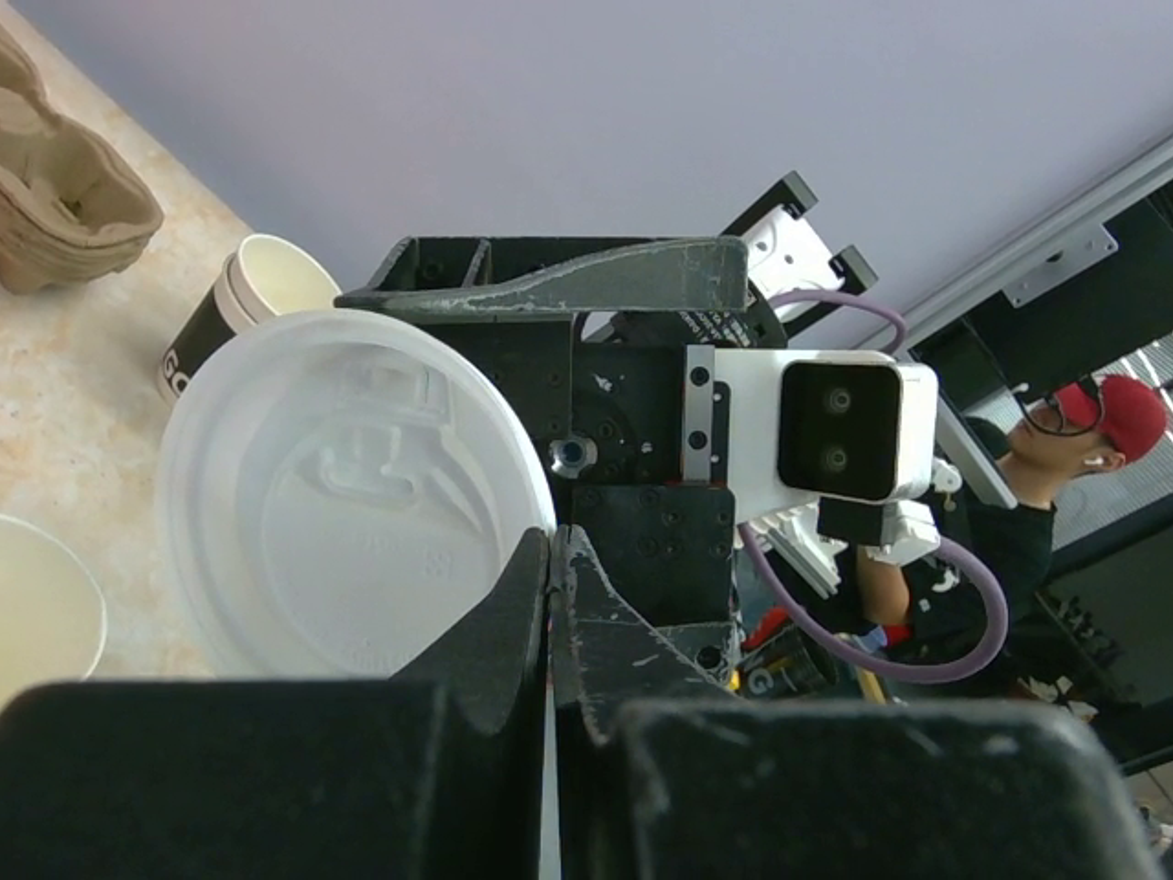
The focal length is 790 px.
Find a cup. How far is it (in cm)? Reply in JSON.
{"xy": [272, 283], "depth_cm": 53.4}
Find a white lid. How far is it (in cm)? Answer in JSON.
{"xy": [352, 490], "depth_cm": 17.6}
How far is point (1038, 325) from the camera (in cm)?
90.5
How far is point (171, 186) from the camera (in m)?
0.71
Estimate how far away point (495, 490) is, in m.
0.16
